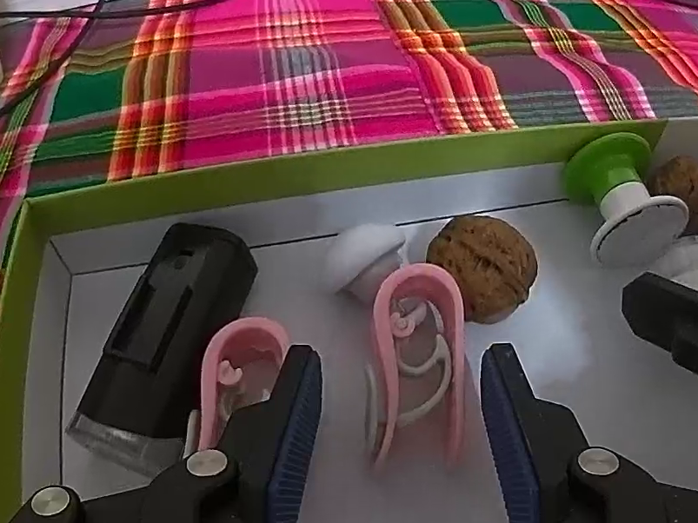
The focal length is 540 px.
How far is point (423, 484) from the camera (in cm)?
11.9
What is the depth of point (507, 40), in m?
0.251
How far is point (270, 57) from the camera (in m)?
0.225
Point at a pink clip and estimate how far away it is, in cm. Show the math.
Pixel: (411, 282)
Edges: (375, 365), (465, 368)
Span in the image = sqrt((465 - 375)^2 + (368 - 365)^2) = 90 px
True span: about 2.1 cm
Distance from the camera = focal length * true span / span in the image = 540 * 2.1 / 90 = 12.6 cm
